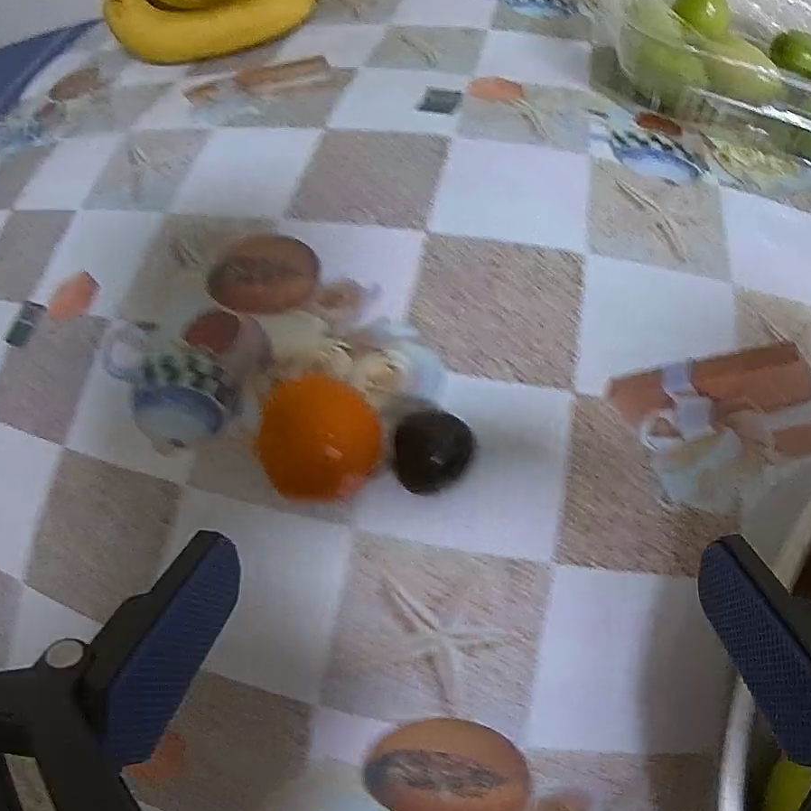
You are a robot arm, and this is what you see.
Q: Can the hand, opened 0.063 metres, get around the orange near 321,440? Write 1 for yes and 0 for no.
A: 1
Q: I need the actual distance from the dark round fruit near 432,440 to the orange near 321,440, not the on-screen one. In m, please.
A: About 0.035 metres
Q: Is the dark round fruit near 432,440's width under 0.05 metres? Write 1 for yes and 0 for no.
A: 1
